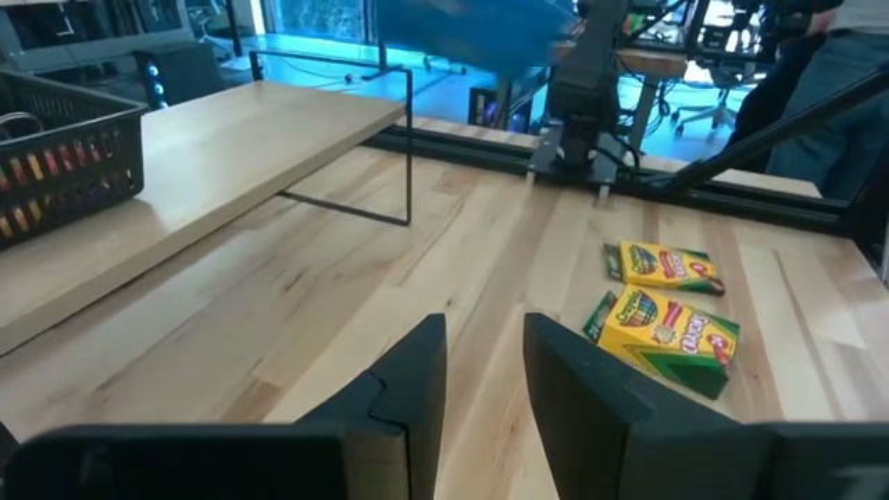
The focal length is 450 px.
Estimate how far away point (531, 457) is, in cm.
30.1
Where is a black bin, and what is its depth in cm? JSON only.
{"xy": [72, 150], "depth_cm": 23.9}
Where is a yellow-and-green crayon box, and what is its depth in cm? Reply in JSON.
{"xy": [671, 339], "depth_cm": 36.0}
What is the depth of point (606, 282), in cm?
46.9
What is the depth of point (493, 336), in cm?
39.5
